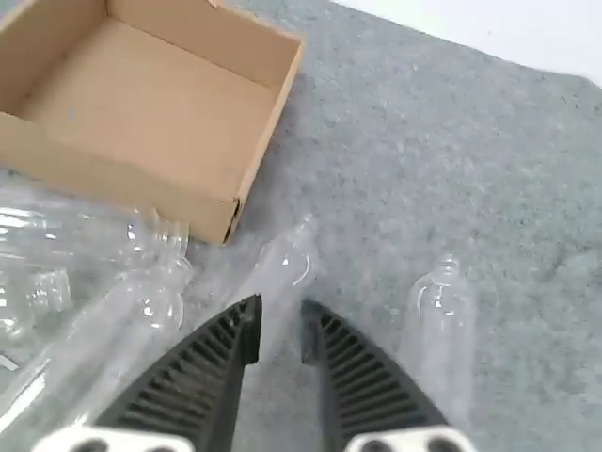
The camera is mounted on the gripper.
Input: Does the camera see the spot at pixel column 350, row 245 from a shorter distance than the spot at pixel column 212, row 80?
Output: Yep.
Input: what depth is the spot at pixel column 513, row 356 at
Use m. A rough figure will do.
Output: 0.28 m.
Input: Say the depth of the spot at pixel column 164, row 109. Use m. A rough figure will do.
Output: 0.32 m.
Input: Estimate the camera's range to the spot at pixel column 555, row 326. Use m. A rough figure will do.
Output: 0.31 m.
Input: How far is the spot at pixel column 73, row 365 from me, looking through this camera in m? A rough figure will do.
Output: 0.21 m.
Input: Depth estimate for the spot at pixel column 538, row 337, please. Use m. A rough figure will do.
Output: 0.30 m.
Input: Say how far the spot at pixel column 555, row 326 is from the spot at pixel column 164, row 109. Use m. A rough figure will do.
Output: 0.33 m.
